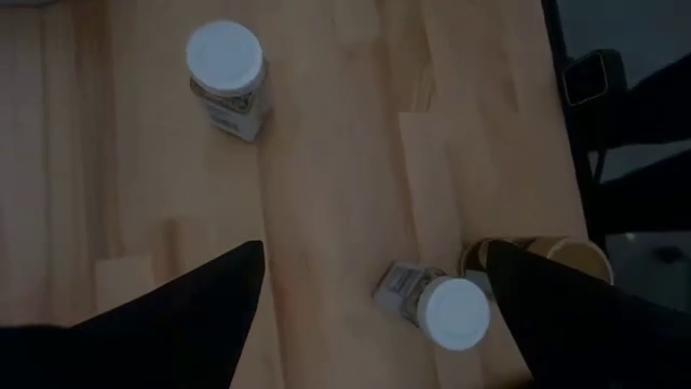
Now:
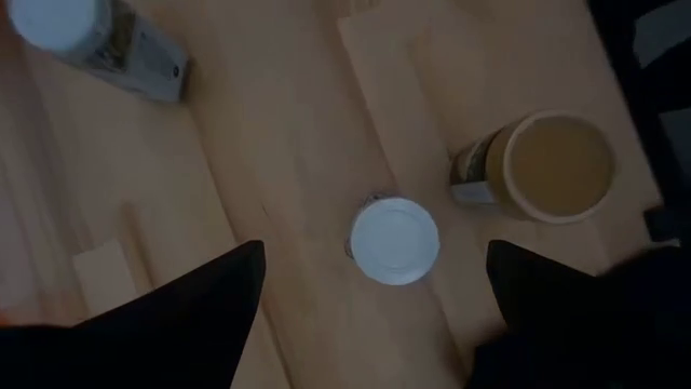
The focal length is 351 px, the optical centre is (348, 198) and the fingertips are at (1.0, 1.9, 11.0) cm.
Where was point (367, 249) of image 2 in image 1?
[439, 318]
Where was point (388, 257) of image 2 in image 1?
[452, 326]
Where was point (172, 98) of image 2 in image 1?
[249, 138]
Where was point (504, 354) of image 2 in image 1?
out of view
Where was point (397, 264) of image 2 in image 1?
[457, 332]
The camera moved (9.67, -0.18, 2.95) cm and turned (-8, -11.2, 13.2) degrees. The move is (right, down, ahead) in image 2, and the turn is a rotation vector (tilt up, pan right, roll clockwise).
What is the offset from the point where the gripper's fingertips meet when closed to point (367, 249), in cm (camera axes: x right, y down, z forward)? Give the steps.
Same point in image 1: (439, 318)
Lens distortion: small
Without the rotation = (439, 318) rotated by (8, 11.2, -13.2) degrees = (533, 240)
Disparity in x = 533 - 367 = 166 px
Pixels from centre = 533 - 348 = 185 px
Depth = (focal length × move right - pixels from centre × move ahead) / disparity = (351 × 9.67 - 185 × 2.95) / 166 = (3394.17 - 545.75) / 166 = 2848.42 / 166 = 17.2 cm
Right of the camera = (x - centre x) × depth / focal length = (367 - 348) × 17.2 / 351 = 0.9 cm
Down from the camera = (y - centre y) × depth / focal length = (249 - 198) × 17.2 / 351 = 2.5 cm
From the fingertips = (right, down, depth) - fingertips = (0.9, 2.5, 17.2) - (1.0, 1.9, 11.0) = (-0.1, 0.6, 6.2) cm
Between the fingers? no
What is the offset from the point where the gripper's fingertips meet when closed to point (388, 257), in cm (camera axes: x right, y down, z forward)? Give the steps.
Same point in image 1: (452, 326)
Lens distortion: small
Without the rotation = (452, 326) rotated by (8, 11.2, -13.2) degrees = (549, 246)
Disparity in x = 549 - 388 = 161 px
Pixels from centre = 549 - 348 = 201 px
Depth = (focal length × move right - pixels from centre × move ahead) / disparity = (351 × 9.67 - 201 × 2.95) / 161 = (3394.17 - 592.95) / 161 = 2801.22 / 161 = 17.4 cm
Right of the camera = (x - centre x) × depth / focal length = (388 - 348) × 17.4 / 351 = 2.0 cm
Down from the camera = (y - centre y) × depth / focal length = (257 - 198) × 17.4 / 351 = 2.9 cm
From the fingertips = (right, down, depth) - fingertips = (2.0, 2.9, 17.4) - (1.0, 1.9, 11.0) = (1.0, 1.0, 6.4) cm
Between the fingers? no
